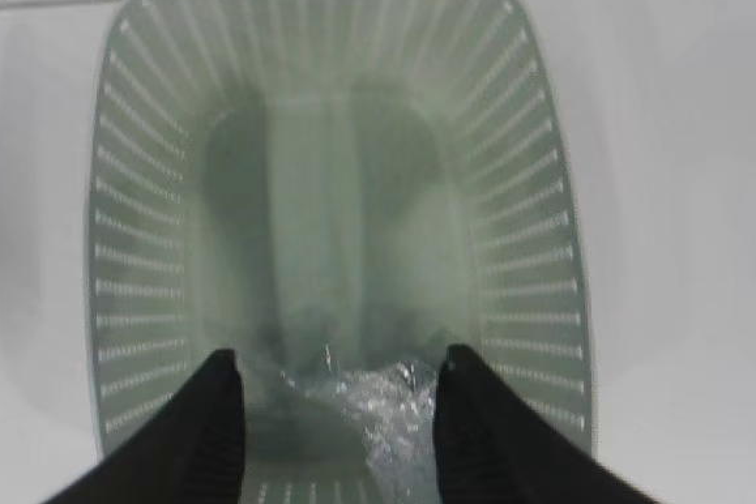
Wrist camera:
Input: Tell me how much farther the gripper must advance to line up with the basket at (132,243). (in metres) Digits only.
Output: 0.114
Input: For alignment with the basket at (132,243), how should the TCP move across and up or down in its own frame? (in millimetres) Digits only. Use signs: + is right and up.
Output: [-73, -28]
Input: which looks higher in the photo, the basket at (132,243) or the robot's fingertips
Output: the basket at (132,243)
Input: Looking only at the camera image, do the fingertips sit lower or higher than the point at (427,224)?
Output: lower
